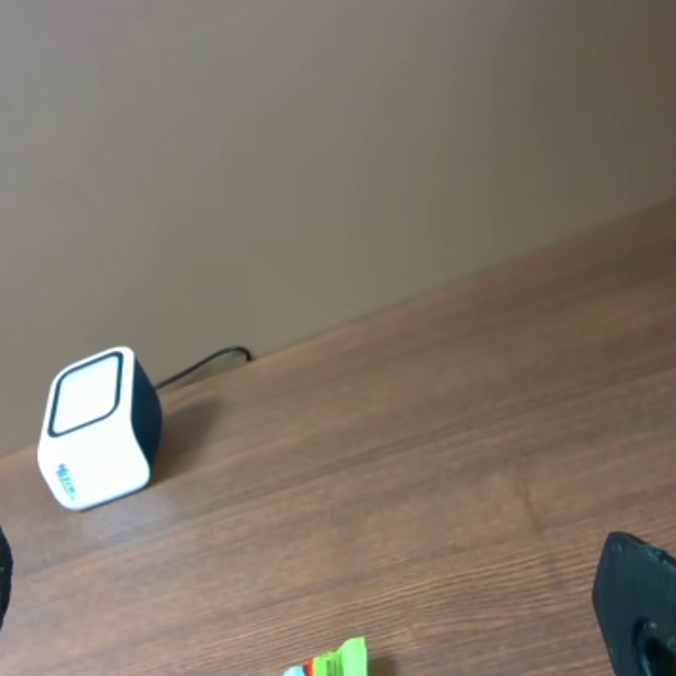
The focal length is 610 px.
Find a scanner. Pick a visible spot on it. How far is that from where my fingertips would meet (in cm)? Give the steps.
Where the fingertips would meet: pixel (301, 559), depth ≈ 9.5 cm
Scanner: pixel (98, 457), depth ≈ 49.4 cm
Ahead = object depth - fingertip depth = 49.4 - 9.5 = 39.9 cm
Right of the fingertips ≈ -16.6 cm
Down from the fingertips ≈ 6.4 cm
Distance = sqrt(ahead^2 + right^2 + down^2) = sqrt(39.9^2 + (-16.6)^2 + 6.4^2) = 43.7 cm
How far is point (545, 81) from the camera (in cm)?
53.8
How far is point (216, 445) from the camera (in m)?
0.524
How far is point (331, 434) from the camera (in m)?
0.468
